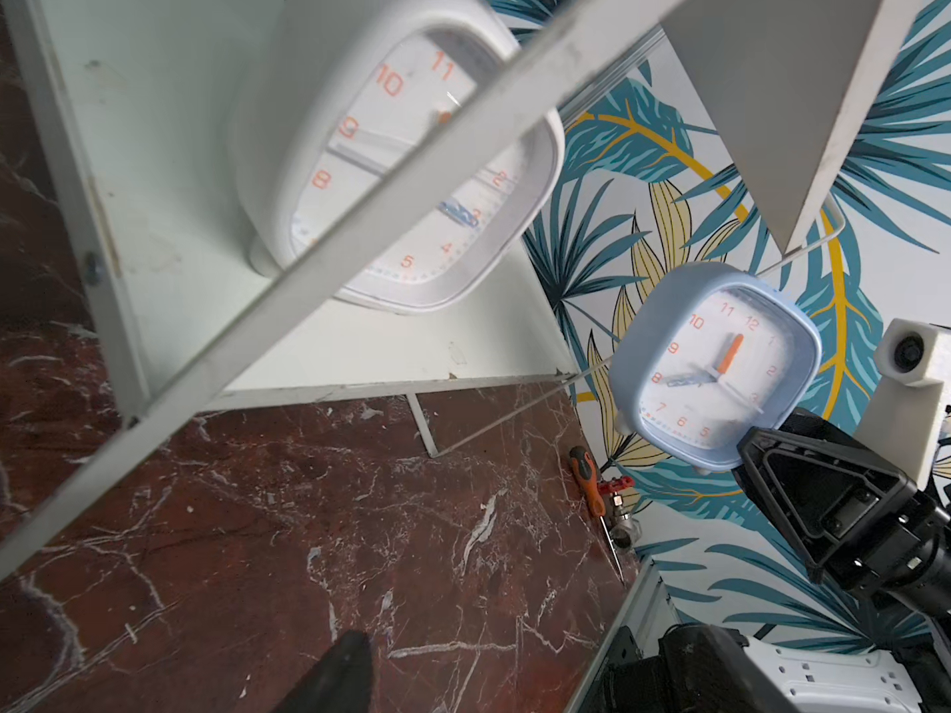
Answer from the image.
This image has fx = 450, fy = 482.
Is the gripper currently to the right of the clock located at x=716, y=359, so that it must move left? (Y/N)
N.
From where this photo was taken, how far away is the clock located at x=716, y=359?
23.1 centimetres.
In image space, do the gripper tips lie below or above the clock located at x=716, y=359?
Below.
